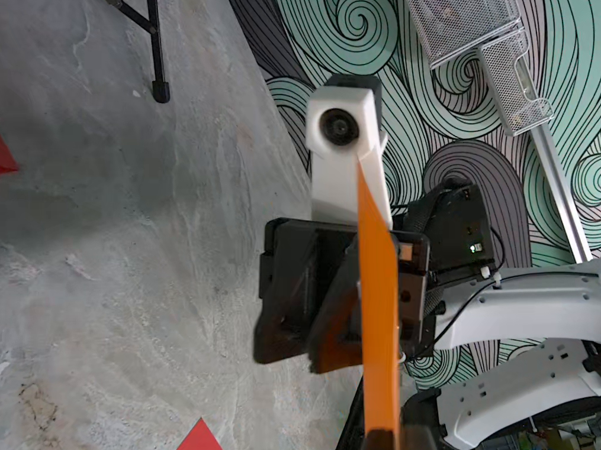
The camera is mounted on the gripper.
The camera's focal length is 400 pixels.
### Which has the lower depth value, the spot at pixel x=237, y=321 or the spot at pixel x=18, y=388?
the spot at pixel x=18, y=388

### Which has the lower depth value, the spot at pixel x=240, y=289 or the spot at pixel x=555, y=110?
the spot at pixel x=240, y=289

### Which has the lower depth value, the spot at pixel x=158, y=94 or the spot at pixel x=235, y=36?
the spot at pixel x=158, y=94

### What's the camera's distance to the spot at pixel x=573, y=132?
0.613 m

